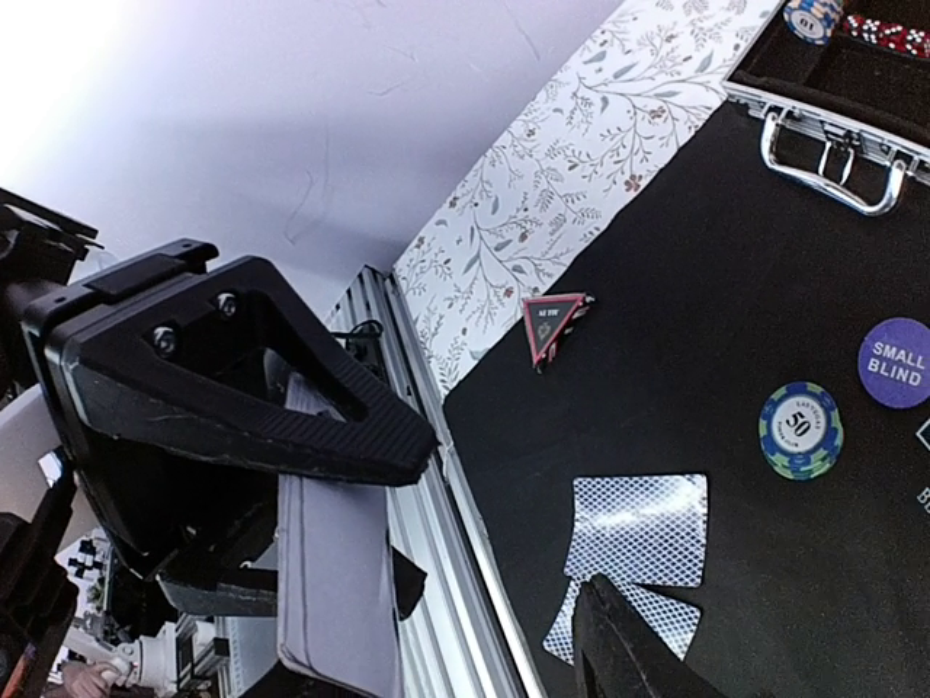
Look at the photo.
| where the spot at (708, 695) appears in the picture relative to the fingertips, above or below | below |
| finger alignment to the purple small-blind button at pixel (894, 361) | 8.2 inches right; 0.1 inches up |
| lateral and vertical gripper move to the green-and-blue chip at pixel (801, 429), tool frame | 5.9 inches right; 1.0 inches down |
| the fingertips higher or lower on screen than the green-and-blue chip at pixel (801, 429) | lower |
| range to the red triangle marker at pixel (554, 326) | 14.0 inches |
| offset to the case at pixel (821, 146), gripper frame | 8.8 inches right; 3.9 inches up; 8.2 inches forward |
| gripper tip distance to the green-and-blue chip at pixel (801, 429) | 7.0 inches |
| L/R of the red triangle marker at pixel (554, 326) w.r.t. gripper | right |
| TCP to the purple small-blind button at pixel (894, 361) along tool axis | 3.8 inches |
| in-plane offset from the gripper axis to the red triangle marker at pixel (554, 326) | 2.5 inches right; 2.0 inches down |
